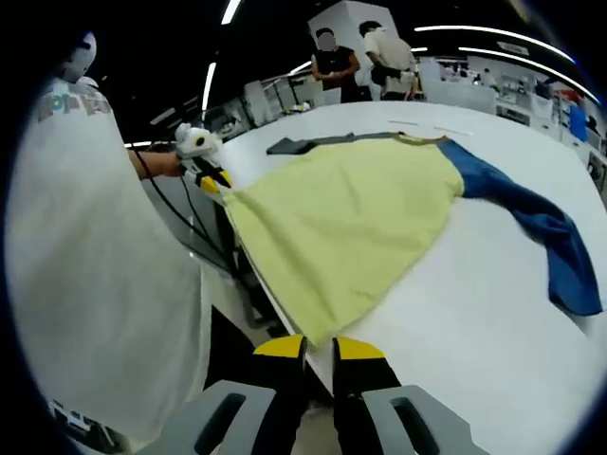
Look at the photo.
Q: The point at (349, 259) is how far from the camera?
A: 17.4 cm
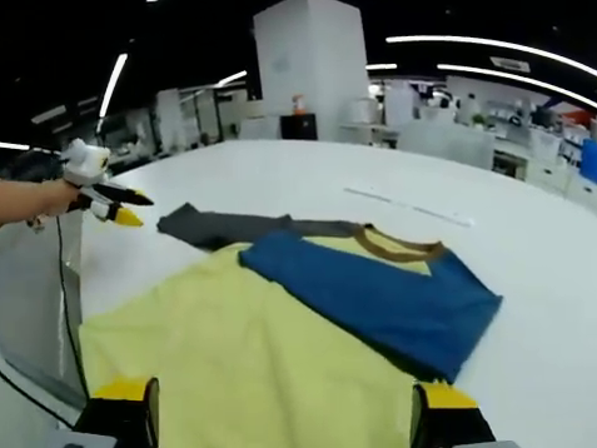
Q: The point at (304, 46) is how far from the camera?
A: 277.0 cm
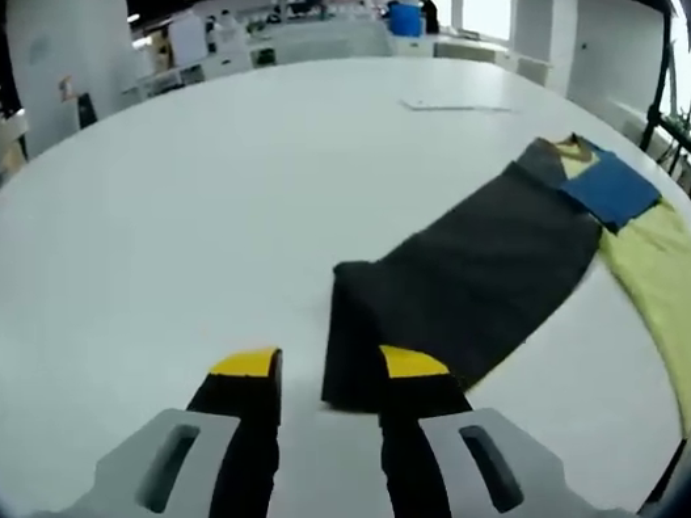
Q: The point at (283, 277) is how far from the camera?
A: 18.5 cm
